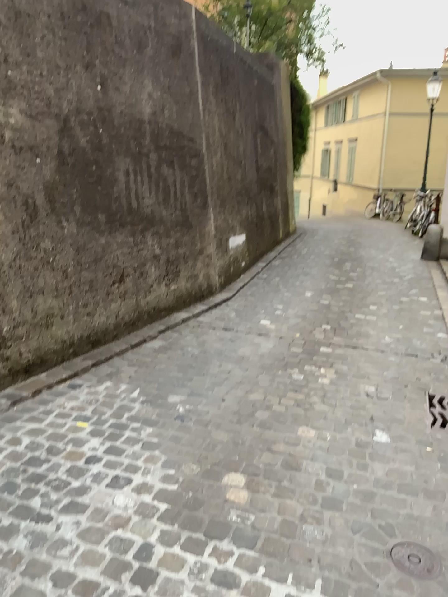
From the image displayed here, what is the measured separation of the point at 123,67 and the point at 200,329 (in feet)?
6.91

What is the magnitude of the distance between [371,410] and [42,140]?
2521 mm

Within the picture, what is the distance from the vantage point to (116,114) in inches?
145

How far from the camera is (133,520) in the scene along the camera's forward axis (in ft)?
6.17

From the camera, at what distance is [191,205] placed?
4.79 metres

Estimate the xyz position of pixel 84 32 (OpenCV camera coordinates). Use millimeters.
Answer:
(-944, -1771, 3354)

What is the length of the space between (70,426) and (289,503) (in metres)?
1.17

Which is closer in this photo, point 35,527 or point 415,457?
point 35,527

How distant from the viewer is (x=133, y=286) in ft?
13.0

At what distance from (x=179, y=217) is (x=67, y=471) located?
287 cm

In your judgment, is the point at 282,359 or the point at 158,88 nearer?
the point at 282,359

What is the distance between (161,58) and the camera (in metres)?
4.23

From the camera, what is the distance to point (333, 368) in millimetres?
3422

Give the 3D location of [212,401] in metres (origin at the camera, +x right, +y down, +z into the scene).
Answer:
(-0.07, 0.60, 2.88)

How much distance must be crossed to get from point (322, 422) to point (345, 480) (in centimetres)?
52

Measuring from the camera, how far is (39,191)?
3.04 meters

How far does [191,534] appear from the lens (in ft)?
5.96

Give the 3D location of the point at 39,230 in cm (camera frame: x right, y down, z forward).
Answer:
(-112, -40, 304)

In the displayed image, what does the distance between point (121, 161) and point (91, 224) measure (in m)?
0.61

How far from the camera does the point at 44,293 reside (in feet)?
10.1

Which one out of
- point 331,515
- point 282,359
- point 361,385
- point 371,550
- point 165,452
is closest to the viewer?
point 371,550

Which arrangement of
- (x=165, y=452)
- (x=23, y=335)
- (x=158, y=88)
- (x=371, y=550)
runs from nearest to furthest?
(x=371, y=550) < (x=165, y=452) < (x=23, y=335) < (x=158, y=88)

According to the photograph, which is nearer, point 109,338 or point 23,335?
point 23,335
